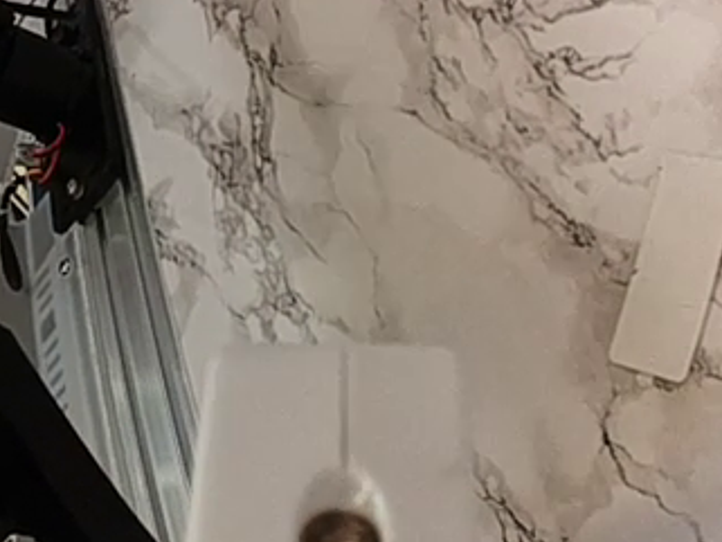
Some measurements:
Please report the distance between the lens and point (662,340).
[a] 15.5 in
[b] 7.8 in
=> b
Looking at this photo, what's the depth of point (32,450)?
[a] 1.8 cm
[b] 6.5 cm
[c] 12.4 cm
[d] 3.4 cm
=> c
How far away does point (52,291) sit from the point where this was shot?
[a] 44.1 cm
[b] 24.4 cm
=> a
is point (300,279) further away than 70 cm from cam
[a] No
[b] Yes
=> a
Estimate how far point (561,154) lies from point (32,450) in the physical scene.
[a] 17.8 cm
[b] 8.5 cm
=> a
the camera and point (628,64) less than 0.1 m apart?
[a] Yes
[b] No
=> b
